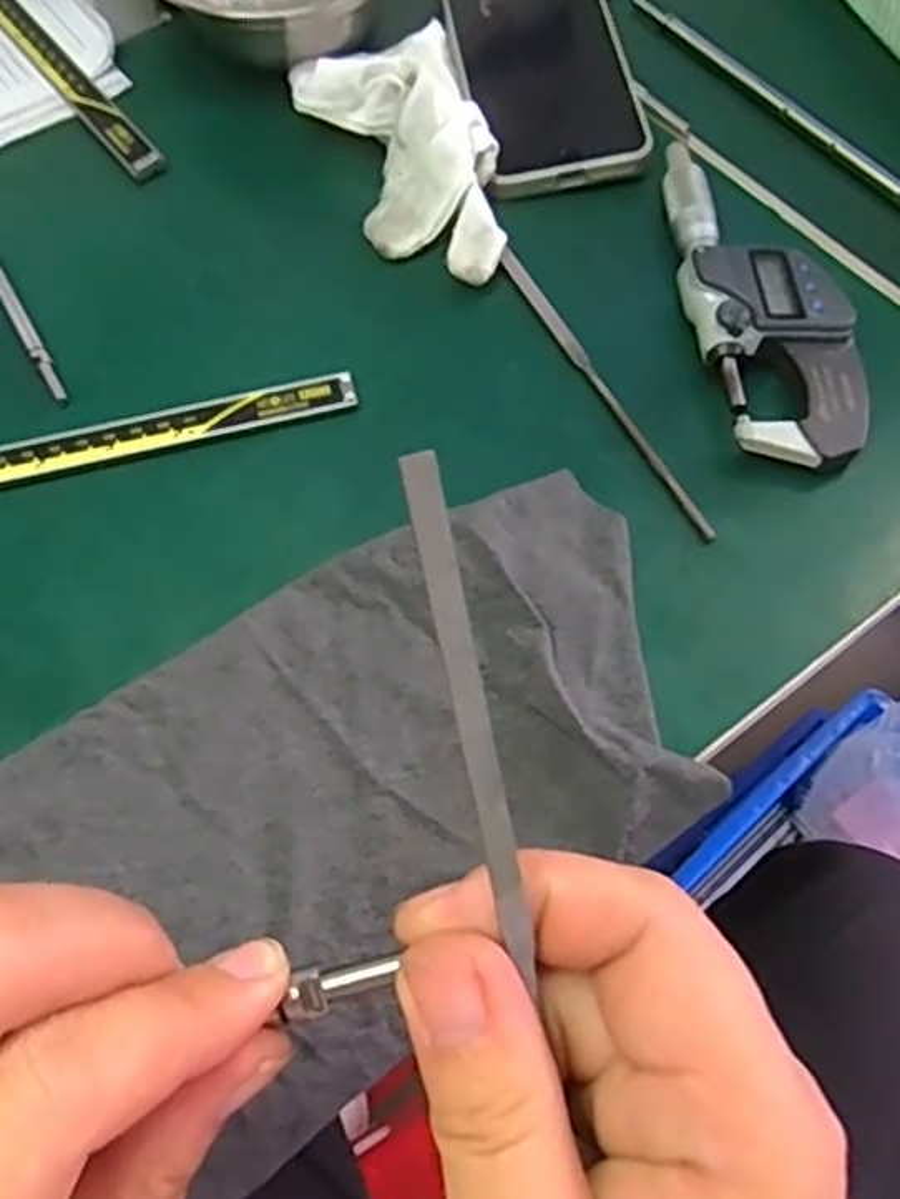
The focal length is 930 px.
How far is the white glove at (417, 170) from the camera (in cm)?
39.5
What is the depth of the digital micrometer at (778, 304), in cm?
35.9
